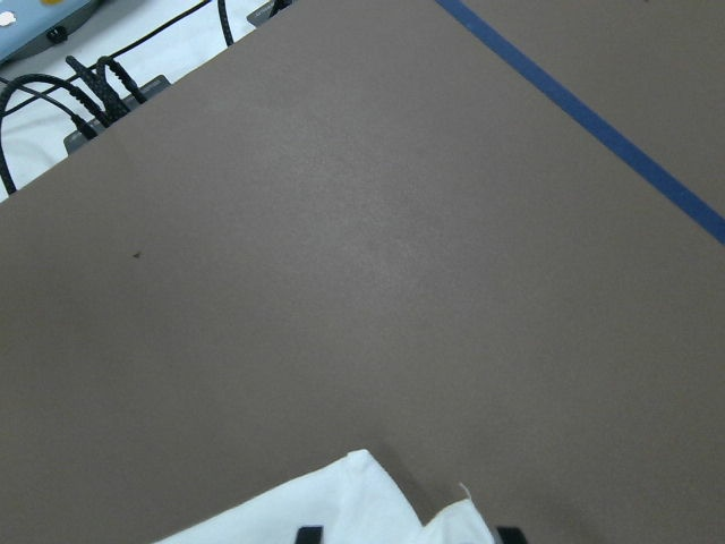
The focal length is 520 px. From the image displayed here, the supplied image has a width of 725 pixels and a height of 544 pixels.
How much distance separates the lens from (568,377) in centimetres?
21.5

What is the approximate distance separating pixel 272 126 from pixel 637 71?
189 millimetres

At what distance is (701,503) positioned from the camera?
0.192 metres

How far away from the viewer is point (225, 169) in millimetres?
274

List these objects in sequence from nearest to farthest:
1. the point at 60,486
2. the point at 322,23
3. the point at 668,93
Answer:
the point at 60,486 < the point at 668,93 < the point at 322,23

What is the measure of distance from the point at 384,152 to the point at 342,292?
7.7cm

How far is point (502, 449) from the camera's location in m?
0.208

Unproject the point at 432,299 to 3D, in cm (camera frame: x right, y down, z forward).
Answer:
(3.1, 1.3, 23.4)

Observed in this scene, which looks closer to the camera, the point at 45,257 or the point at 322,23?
the point at 45,257

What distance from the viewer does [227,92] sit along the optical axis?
0.961 ft

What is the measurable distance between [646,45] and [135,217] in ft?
0.909

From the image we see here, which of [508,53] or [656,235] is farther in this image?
[508,53]

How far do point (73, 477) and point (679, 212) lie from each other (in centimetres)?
29.1

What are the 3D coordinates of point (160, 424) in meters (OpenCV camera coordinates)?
(-0.089, 0.068, 0.229)

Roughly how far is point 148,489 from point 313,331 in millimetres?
95

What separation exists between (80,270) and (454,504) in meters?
0.208

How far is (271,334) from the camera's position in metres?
0.238

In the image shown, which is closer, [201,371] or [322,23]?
[201,371]

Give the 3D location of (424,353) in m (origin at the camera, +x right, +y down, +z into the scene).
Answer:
(0.026, 0.036, 0.226)

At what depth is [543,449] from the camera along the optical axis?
0.206 metres

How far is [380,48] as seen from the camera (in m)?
0.290

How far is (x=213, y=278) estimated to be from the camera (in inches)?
9.93

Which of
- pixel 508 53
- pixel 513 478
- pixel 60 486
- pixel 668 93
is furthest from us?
pixel 508 53
